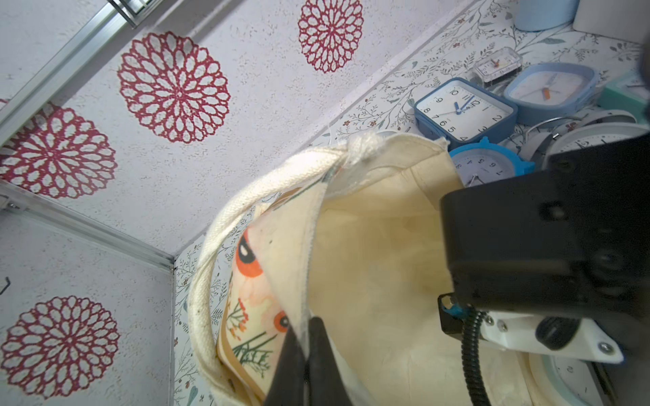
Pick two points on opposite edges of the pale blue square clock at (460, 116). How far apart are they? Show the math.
True size ≈ 15.7 cm
Edge pixels: (422, 98), (505, 137)
Apparent size = √((505 - 422)² + (137 - 98)²) = 92 px
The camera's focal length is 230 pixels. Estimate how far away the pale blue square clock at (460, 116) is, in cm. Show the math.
Depth = focal length × true size / apparent size = 230 × 15.7 / 92 = 39.2 cm
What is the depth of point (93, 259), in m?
0.532
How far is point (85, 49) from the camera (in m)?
0.376
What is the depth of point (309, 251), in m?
0.094
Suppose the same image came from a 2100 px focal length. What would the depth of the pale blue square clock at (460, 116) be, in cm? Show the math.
Depth = focal length × true size / apparent size = 2100 × 15.7 / 92 = 358.4 cm
